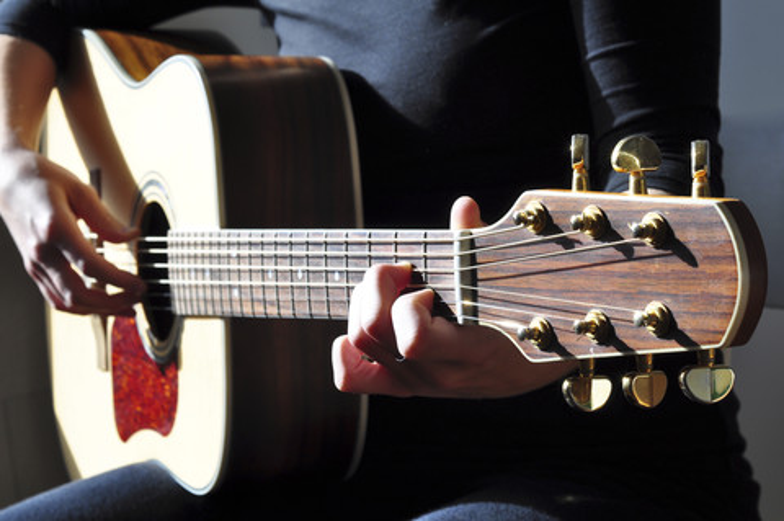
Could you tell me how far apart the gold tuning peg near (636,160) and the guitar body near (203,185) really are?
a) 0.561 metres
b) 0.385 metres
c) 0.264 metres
b)
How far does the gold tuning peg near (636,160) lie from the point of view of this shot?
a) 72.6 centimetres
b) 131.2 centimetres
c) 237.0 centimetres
a)
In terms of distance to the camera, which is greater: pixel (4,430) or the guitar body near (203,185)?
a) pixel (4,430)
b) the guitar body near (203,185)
a)
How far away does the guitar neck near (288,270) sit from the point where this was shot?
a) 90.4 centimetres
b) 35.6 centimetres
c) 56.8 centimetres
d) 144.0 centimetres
a)
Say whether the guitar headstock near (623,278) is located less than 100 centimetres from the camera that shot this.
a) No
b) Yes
b)
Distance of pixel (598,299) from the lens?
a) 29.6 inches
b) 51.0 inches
a)
